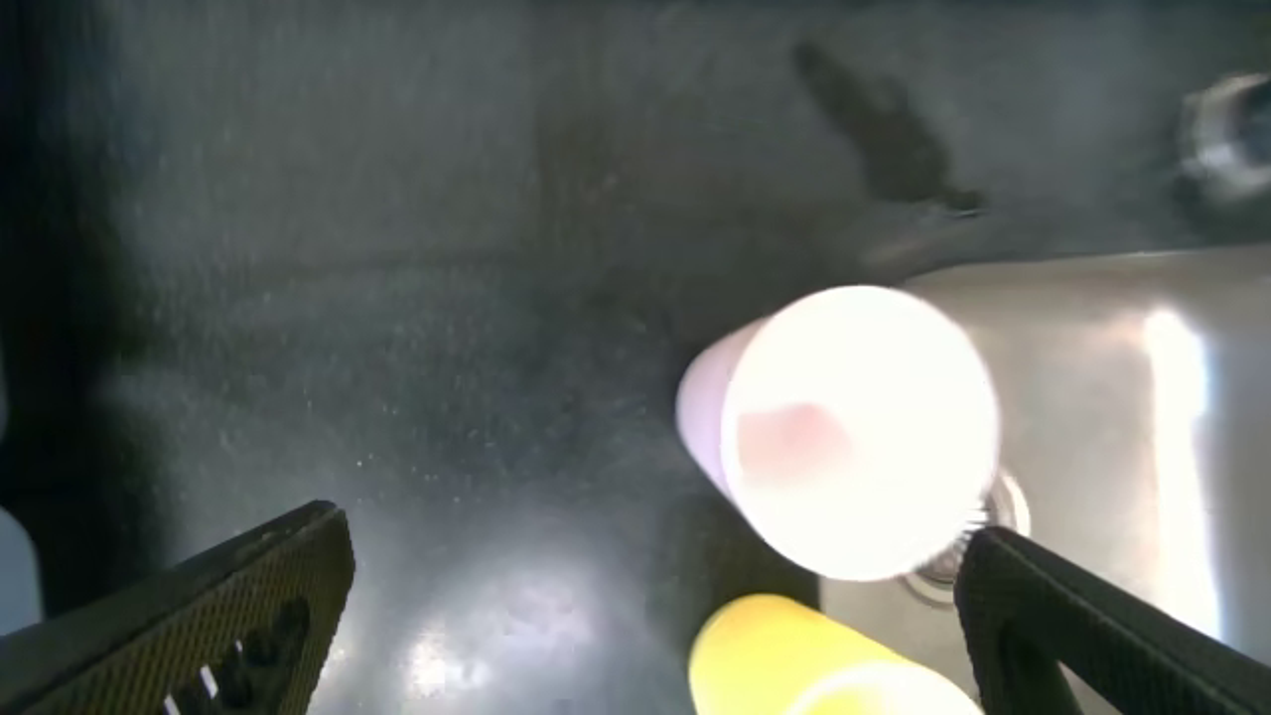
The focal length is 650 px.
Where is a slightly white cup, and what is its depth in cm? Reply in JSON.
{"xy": [858, 495], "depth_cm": 19.2}
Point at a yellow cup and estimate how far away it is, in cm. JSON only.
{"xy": [783, 662], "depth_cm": 18.7}
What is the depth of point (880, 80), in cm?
26.2
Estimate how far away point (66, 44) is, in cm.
19.4
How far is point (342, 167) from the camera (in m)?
0.214
